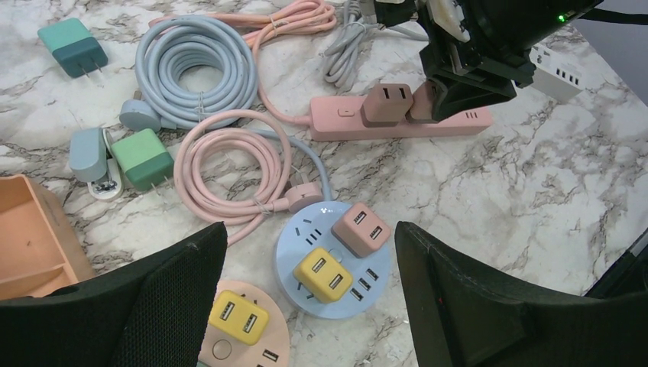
To measure how far the teal plug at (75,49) is from the gripper, holding the tape's zero end at the teal plug, which way would the tape run as seen from the camera, right or left?
Answer:
right
To drag the teal plug away from the pink power strip, should I pull it leftward in the picture?
Answer:
yes
